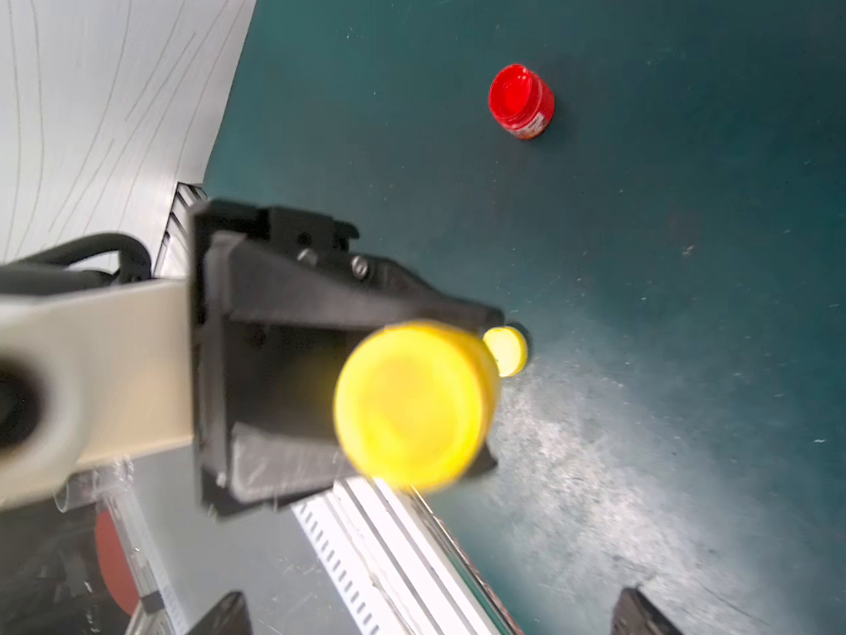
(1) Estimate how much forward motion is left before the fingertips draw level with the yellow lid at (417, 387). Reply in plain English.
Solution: Close to 16 mm.
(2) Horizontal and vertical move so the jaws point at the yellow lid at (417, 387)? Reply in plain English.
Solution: The move is 2 mm left and 43 mm up.
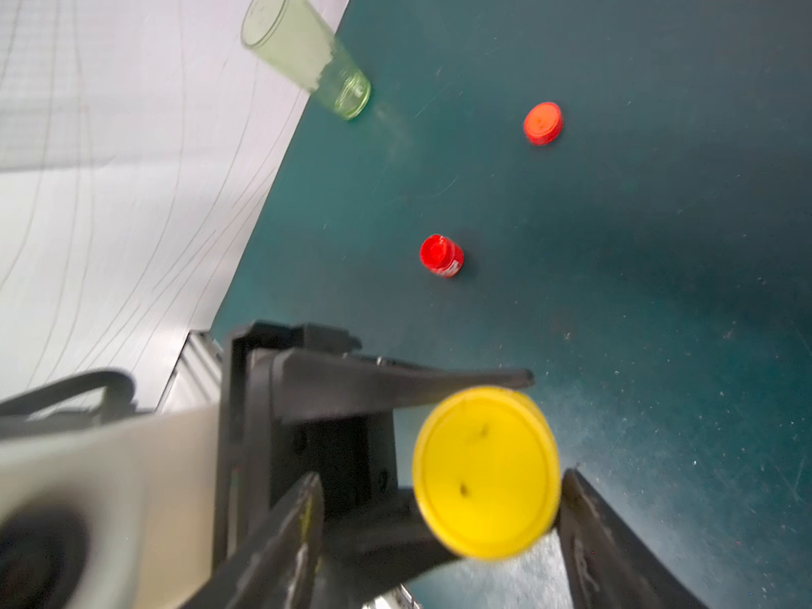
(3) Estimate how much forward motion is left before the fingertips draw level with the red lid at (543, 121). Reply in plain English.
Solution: Close to 294 mm.
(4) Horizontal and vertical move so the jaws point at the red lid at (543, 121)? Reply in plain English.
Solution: The move is 102 mm right and 82 mm up.
